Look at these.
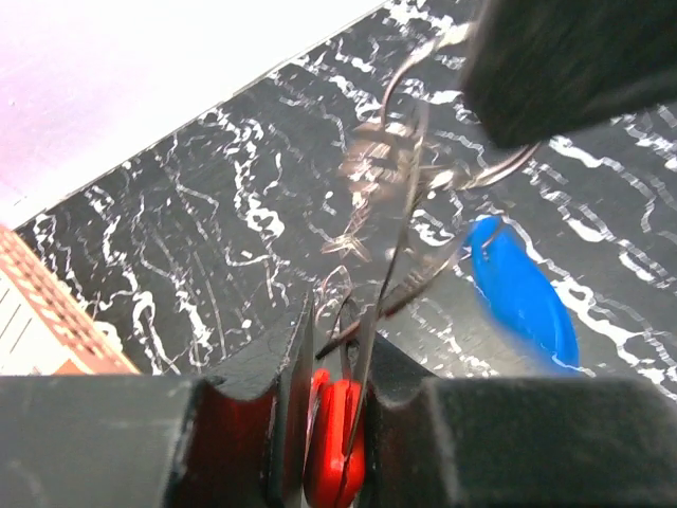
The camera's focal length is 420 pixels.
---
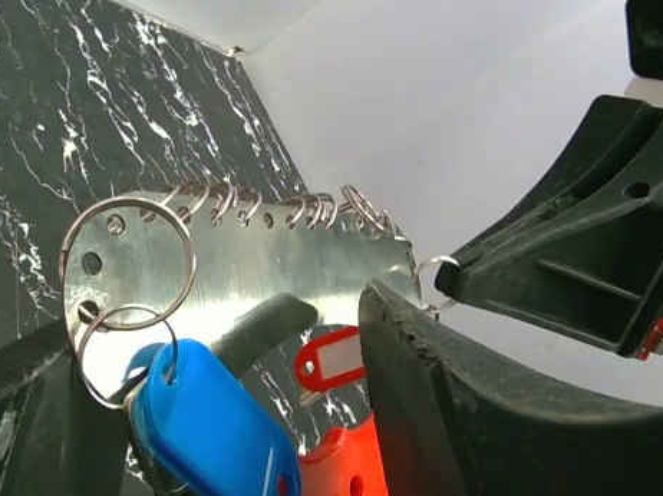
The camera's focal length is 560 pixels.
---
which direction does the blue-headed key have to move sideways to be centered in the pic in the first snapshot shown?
Left
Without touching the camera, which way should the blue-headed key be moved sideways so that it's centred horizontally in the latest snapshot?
Right
